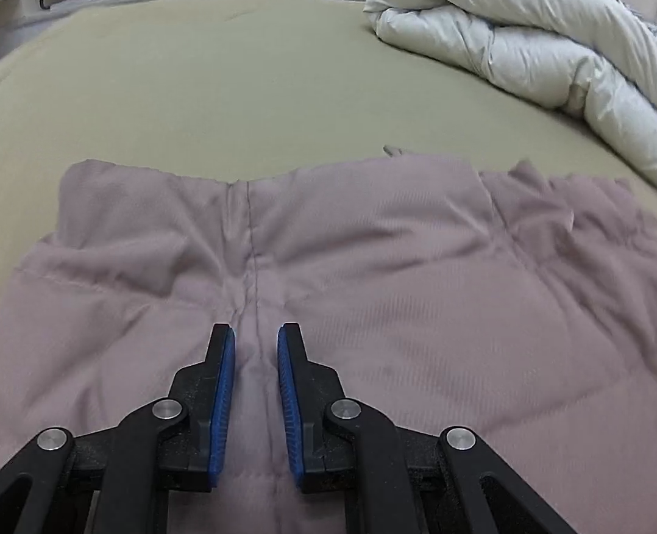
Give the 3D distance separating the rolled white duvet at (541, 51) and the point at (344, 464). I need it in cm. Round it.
77 cm
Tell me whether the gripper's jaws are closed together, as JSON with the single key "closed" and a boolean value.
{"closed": false}
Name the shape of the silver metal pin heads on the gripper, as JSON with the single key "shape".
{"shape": "round"}
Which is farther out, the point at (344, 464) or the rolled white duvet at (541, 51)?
The rolled white duvet at (541, 51)
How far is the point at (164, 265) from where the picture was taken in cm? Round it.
14 cm
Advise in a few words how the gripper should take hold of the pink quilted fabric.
Pinch a raised fold gently
